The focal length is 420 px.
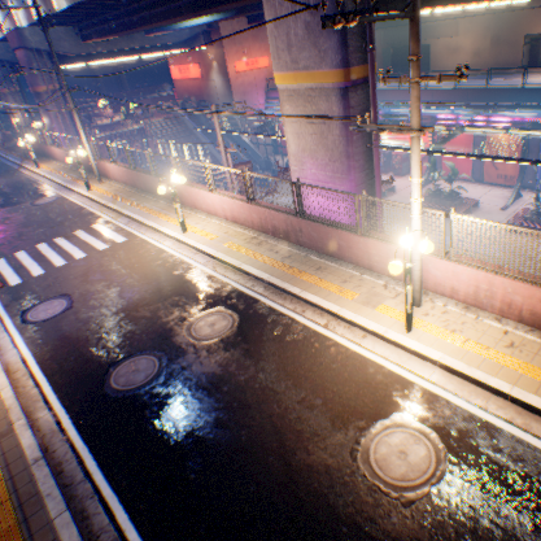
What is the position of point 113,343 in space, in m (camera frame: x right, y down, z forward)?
(-3.90, 1.80, 11.05)

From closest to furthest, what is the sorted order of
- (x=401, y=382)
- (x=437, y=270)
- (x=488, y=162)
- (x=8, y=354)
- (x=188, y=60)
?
1. (x=401, y=382)
2. (x=437, y=270)
3. (x=8, y=354)
4. (x=488, y=162)
5. (x=188, y=60)

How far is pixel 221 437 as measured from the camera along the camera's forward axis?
7.84m

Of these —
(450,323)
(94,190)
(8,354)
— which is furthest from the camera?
(94,190)

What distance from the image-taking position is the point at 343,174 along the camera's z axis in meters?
12.8

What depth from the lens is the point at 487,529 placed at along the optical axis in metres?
5.59

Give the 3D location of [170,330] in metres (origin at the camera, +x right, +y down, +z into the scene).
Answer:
(-2.51, 1.51, 11.09)

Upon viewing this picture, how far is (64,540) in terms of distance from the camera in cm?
659

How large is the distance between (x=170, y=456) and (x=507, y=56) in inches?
2075

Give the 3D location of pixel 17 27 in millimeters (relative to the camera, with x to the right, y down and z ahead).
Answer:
(-20130, -19547, 34439)

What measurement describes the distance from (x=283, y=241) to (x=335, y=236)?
8.21ft

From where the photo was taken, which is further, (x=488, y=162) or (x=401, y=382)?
(x=488, y=162)

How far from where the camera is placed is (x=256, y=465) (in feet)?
23.6

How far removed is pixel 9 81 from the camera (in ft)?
145

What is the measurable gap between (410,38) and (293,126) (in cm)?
695

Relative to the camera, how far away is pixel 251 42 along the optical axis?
43097 mm

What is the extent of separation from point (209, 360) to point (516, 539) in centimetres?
654

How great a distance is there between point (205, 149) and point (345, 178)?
109 feet

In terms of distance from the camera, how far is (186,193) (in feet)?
60.0

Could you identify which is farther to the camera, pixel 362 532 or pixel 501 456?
pixel 501 456

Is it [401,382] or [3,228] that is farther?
[3,228]

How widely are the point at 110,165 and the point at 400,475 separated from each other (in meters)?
22.7

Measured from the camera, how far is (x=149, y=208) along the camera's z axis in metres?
19.5
